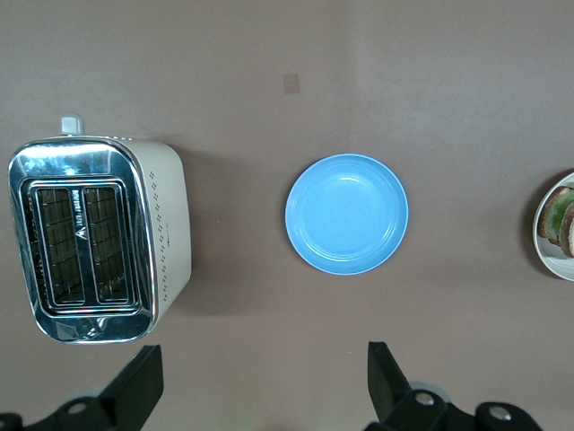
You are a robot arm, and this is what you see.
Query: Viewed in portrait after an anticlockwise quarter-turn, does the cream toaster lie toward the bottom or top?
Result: Bottom
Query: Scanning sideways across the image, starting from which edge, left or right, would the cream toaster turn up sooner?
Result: Left
